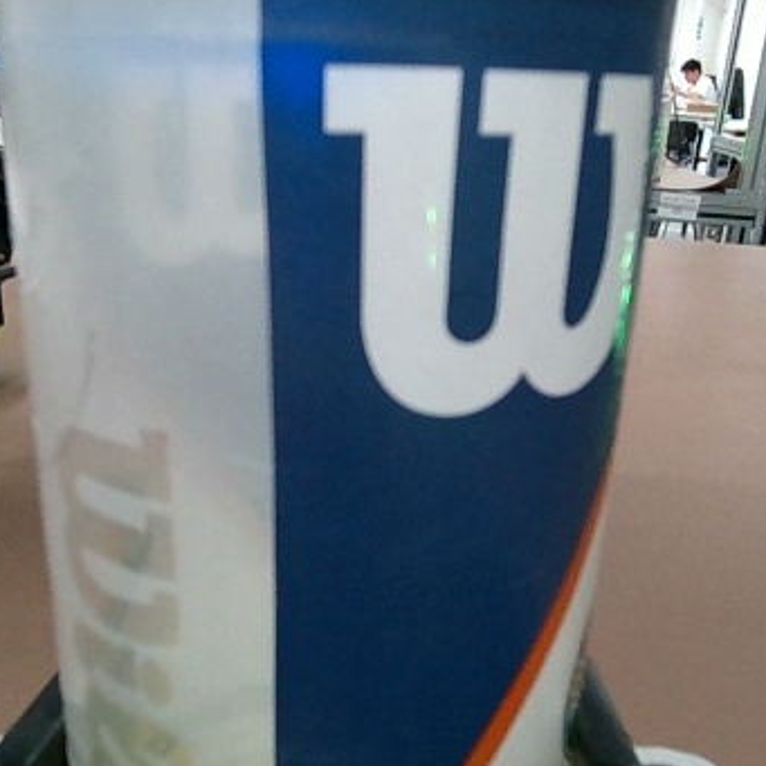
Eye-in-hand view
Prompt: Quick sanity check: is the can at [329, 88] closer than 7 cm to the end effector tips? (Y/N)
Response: N

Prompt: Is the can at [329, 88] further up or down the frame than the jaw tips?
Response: up

